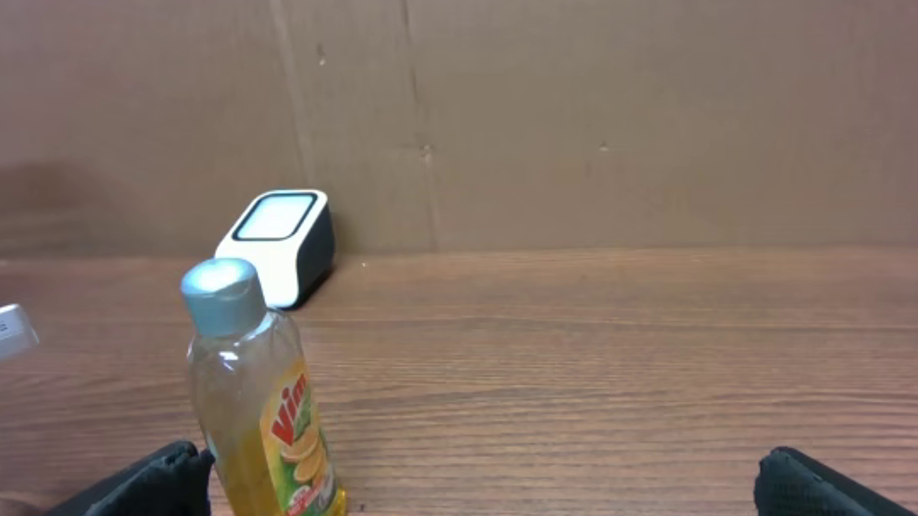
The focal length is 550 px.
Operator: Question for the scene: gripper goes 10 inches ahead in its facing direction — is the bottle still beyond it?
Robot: Nope
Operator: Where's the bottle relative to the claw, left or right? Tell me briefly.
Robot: Left, as far as I can tell.
